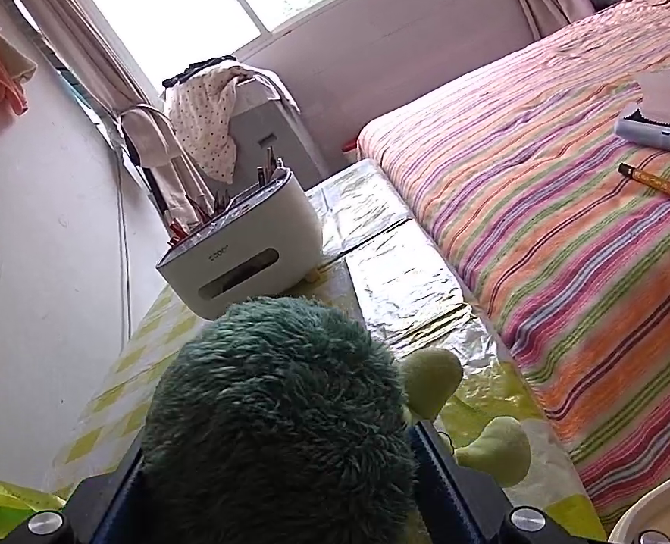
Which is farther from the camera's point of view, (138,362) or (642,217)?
(138,362)

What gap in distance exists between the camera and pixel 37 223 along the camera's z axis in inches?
40.21

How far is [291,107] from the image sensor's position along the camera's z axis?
7.237 feet

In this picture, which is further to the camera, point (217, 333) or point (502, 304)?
point (502, 304)

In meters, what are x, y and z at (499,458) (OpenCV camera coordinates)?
(0.053, 0.057, 0.133)

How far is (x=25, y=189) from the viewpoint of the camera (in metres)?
1.03

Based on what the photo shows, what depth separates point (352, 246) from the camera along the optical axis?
597mm

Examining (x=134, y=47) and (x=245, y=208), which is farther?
(x=134, y=47)

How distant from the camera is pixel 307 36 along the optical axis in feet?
8.04

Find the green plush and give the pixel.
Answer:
(280, 479)

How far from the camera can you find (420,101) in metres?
1.33

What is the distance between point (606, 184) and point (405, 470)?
0.38 metres

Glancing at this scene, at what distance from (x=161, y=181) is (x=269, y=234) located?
4.520 ft

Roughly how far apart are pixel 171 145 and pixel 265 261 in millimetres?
1306

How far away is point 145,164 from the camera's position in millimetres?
1595

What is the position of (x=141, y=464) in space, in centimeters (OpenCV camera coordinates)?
(-4.1, 4.1, 8.8)

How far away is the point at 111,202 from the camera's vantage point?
1419 mm

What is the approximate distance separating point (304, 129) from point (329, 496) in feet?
7.97
